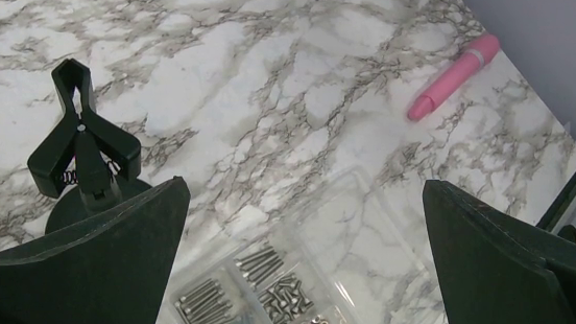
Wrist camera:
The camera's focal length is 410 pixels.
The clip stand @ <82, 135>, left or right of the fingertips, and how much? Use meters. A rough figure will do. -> Left: 0.12 meters
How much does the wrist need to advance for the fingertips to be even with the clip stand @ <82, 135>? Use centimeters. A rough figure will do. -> About 6 centimeters
